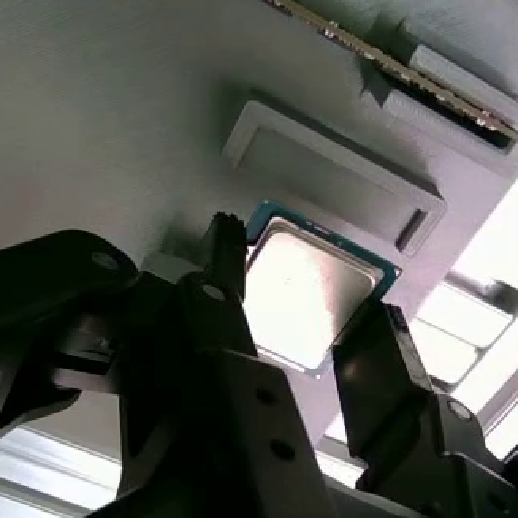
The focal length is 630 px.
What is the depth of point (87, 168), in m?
0.170
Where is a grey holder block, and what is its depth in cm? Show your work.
Pixel: (285, 148)
Endpoints: (235, 123), (434, 227)
Size in the image = sqrt((434 - 235)**2 + (227 - 123)**2) = 225 px
Physical size ~ 5.8 cm
Distance from the camera = focal length * physical size / size in the image = 630 * 5.8 / 225 = 16.2 cm
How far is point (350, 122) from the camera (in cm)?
16.1
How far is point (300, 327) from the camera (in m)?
0.155
